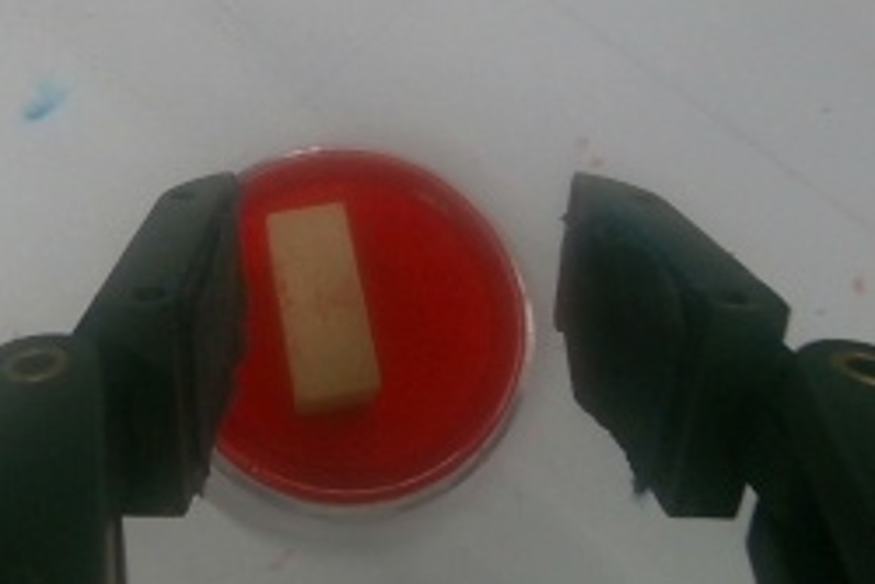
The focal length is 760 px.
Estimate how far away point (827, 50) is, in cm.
21.3
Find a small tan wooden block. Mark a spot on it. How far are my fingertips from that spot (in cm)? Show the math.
Where the fingertips would meet: at (401, 257), depth ≈ 11.2 cm
Small tan wooden block: at (313, 264), depth ≈ 13.9 cm
Ahead = object depth - fingertip depth = 13.9 - 11.2 = 2.7 cm
Right of the fingertips ≈ -1.4 cm
Down from the fingertips ≈ 0.3 cm
Total distance = √(ahead² + right² + down²) = √(2.7² + (-1.4)² + 0.3²) = 3.1 cm
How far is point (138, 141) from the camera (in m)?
0.186
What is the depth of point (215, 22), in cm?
20.1
